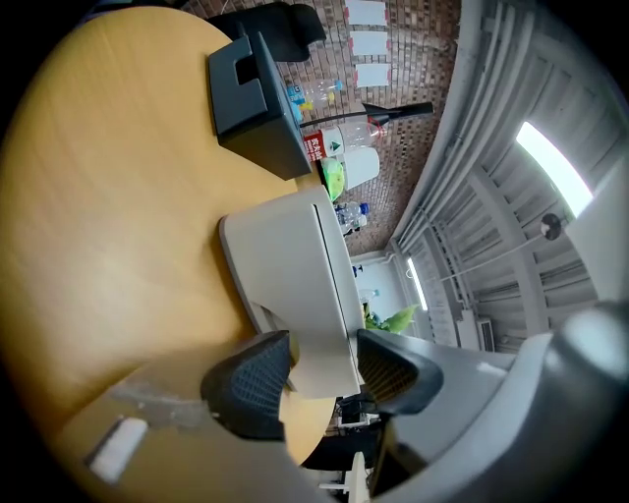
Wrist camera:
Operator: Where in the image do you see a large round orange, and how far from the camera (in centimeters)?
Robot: Not visible.
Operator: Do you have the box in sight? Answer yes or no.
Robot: Yes.
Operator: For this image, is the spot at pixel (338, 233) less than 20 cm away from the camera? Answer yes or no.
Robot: Yes.
